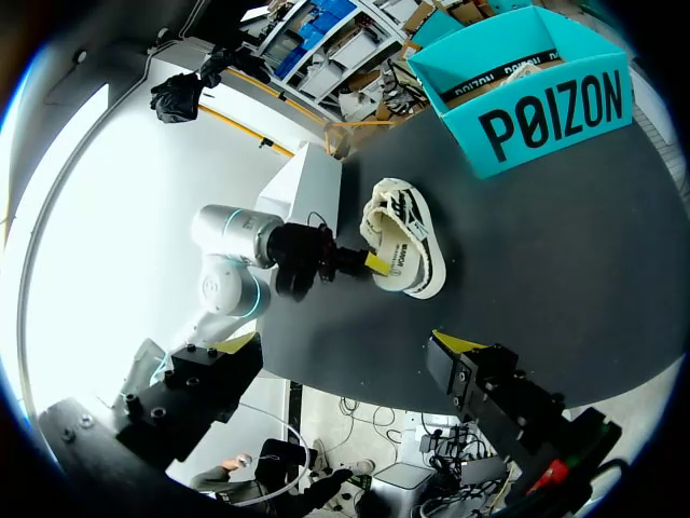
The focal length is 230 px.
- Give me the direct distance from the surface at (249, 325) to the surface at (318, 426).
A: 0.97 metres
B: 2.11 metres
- A
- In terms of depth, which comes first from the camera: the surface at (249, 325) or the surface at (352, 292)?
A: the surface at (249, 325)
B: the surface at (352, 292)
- B
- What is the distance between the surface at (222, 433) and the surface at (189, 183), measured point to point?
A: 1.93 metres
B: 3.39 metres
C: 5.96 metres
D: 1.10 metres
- A
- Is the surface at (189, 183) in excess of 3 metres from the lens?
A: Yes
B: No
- B
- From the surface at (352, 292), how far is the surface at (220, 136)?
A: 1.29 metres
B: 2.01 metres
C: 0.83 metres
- B
